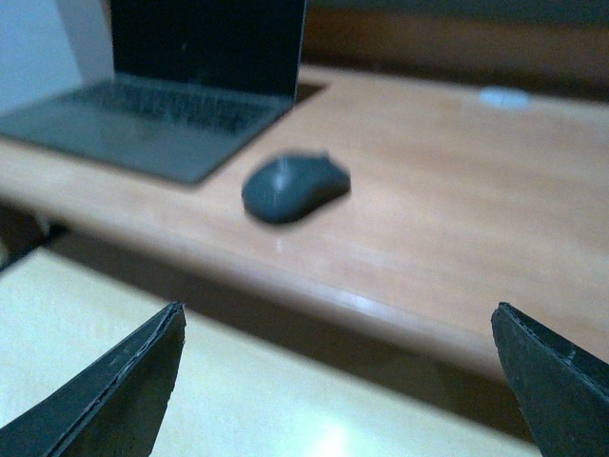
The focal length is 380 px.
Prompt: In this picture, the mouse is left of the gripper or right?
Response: I'd say left.

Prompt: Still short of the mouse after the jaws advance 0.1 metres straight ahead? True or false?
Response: True.

